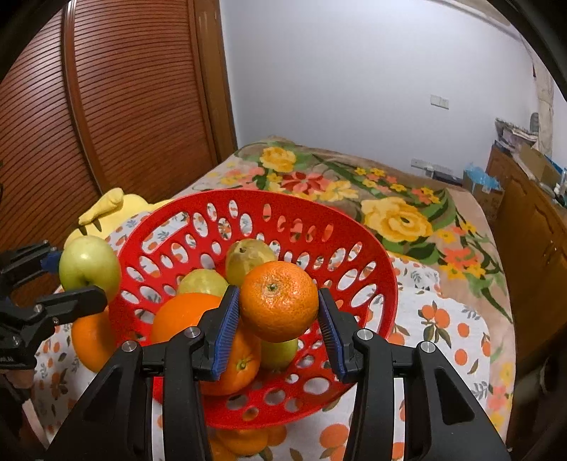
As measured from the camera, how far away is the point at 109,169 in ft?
2.171

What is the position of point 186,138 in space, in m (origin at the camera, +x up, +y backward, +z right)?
(0.516, -1.012, -0.485)

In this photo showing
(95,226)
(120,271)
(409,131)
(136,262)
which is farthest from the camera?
(409,131)

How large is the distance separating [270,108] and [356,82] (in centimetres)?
87.5

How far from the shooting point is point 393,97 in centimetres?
134.5

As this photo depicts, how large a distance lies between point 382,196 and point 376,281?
2.804ft

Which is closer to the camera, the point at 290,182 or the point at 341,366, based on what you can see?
the point at 341,366

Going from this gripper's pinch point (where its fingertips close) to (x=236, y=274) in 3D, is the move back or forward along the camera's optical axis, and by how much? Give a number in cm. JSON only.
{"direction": "forward", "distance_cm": 8.5}

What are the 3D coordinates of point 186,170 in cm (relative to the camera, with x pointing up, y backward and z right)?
(35.3, -107.8, -49.6)

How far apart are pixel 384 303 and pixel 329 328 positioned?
0.063 meters

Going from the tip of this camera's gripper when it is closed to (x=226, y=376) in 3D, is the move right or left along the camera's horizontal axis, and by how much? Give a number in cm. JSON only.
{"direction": "left", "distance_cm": 3.1}

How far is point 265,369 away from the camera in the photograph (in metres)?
0.158

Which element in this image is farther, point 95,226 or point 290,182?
point 290,182

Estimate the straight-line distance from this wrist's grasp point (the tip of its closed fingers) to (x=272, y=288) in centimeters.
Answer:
2.7

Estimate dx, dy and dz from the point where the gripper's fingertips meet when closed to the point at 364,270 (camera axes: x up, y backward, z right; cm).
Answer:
(0.4, -5.9, 7.9)

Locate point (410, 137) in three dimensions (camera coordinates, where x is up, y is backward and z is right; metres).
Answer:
(0.841, -1.500, 1.146)

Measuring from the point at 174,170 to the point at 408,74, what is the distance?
1.834 metres

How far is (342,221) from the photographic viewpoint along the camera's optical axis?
0.208 m

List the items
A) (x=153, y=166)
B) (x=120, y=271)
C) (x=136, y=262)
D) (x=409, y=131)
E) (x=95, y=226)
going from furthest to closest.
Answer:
(x=409, y=131) > (x=153, y=166) > (x=95, y=226) > (x=136, y=262) > (x=120, y=271)

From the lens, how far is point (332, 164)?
3.655 ft

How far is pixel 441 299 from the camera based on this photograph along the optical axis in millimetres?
213

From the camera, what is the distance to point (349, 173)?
1.046 meters

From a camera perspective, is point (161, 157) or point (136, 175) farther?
point (161, 157)

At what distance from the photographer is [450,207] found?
788mm

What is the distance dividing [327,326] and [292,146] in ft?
4.169

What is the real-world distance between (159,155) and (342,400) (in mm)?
1105

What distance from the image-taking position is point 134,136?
2.382 feet
